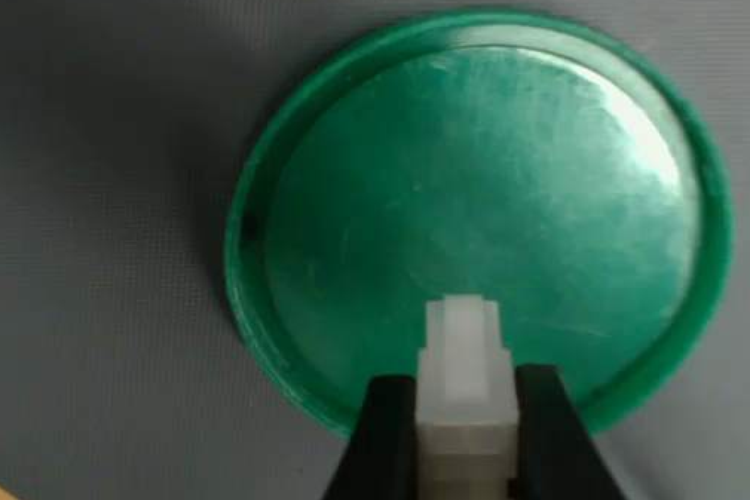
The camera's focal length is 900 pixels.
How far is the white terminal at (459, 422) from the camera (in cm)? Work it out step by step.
Real size ≈ 1.1 cm
Endpoints: (416, 422), (517, 422)
Size in the image = 517 - 416 = 101 px
Depth = focal length · real size / size in the image = 900 · 1.1 / 101 = 9.8 cm
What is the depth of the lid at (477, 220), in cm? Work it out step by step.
Real size ≈ 8.4 cm
Endpoints: (227, 222), (728, 219)
Size in the image = √((728 - 227)² + (222 - 219)²) = 501 px
Depth = focal length · real size / size in the image = 900 · 8.4 / 501 = 15.1 cm
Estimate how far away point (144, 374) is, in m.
0.165
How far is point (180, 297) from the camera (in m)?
0.159
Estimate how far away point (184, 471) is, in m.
0.176
